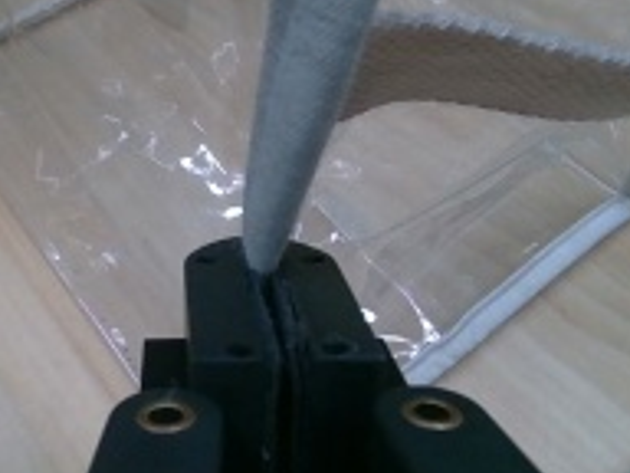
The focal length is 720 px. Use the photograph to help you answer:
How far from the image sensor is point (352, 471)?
0.270 ft

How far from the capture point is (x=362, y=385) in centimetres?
8.2

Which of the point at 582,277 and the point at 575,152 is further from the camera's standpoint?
the point at 575,152

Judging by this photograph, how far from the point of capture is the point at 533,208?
29.8 centimetres

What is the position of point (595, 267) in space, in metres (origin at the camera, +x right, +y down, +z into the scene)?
(0.102, 0.012, 0.285)

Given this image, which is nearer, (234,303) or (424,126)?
(234,303)

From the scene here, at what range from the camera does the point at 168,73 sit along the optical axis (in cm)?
31.7

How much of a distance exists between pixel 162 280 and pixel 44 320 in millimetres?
44

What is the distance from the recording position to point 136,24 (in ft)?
1.099

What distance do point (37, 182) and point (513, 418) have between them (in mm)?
194

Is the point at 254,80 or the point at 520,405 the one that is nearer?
the point at 520,405

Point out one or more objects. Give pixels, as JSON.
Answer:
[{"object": "woven band", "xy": [615, 77]}, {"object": "trim strip", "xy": [319, 34]}]

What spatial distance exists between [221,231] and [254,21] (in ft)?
0.412

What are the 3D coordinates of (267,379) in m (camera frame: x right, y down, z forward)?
(-0.006, 0.016, 0.080)

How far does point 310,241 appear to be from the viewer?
27.5cm

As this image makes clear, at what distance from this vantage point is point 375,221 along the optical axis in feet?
0.930

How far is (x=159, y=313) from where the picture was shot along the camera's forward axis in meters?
0.248

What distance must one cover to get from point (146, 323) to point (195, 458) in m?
0.185
